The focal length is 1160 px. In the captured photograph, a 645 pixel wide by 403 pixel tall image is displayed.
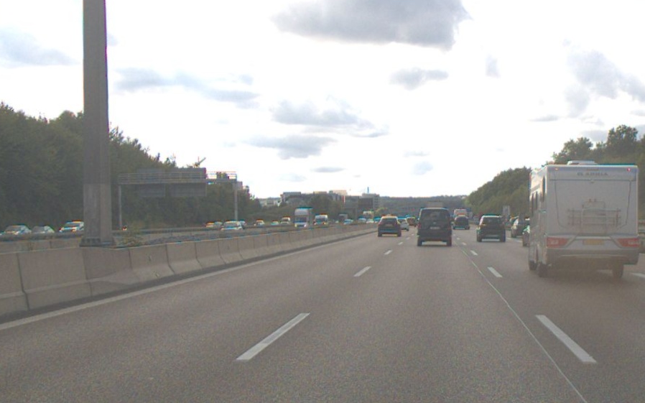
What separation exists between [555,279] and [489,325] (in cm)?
1189

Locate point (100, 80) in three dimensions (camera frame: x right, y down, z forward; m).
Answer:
(-5.86, -3.08, 31.84)

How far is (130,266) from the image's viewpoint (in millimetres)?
26527

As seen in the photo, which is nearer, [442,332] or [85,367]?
[85,367]

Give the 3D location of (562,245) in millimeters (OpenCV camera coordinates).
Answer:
(5581, 979, 26640)

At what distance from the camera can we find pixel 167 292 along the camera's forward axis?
23.3 meters

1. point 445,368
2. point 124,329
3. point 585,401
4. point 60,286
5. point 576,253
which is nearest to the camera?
point 585,401

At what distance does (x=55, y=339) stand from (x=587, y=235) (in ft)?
49.6

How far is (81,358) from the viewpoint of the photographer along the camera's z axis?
12.9 metres

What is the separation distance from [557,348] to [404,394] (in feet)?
12.2

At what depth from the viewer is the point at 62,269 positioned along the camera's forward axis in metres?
21.6

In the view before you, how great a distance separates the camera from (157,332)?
15498 mm

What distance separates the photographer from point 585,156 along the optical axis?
2850 centimetres

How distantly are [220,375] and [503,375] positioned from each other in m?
2.71

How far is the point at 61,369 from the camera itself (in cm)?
1189

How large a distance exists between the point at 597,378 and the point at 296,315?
7413 millimetres

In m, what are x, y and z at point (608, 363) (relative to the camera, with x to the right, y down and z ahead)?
(3.00, 1.62, 11.92)

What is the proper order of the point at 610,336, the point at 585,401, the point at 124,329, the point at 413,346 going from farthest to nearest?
1. the point at 124,329
2. the point at 610,336
3. the point at 413,346
4. the point at 585,401

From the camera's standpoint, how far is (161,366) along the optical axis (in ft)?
39.2

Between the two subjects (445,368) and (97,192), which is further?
(97,192)

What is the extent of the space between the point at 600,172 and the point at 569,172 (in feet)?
2.44

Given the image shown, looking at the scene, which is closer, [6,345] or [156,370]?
[156,370]

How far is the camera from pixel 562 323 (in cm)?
1625
